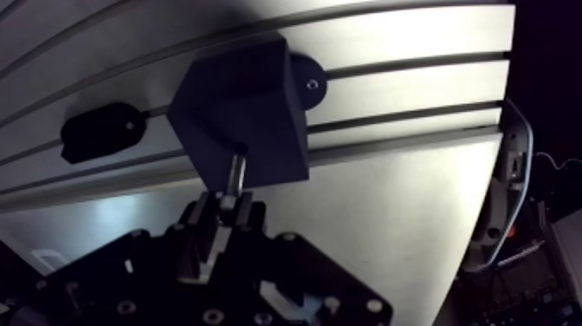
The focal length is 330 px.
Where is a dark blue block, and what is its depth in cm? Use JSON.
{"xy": [235, 107], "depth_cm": 18.8}
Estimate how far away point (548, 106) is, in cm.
127.2
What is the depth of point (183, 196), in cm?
33.7
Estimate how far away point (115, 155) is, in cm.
31.1
